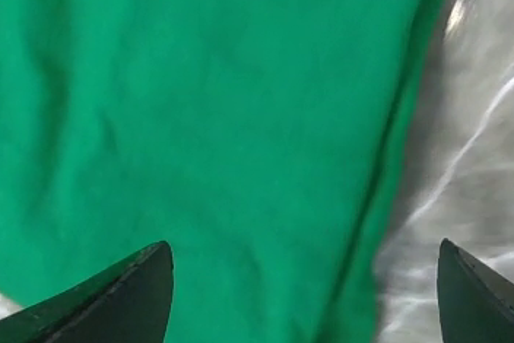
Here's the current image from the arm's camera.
What's the straight-line gap from fingertip to the green cloth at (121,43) in centimeters?
12.2 centimetres
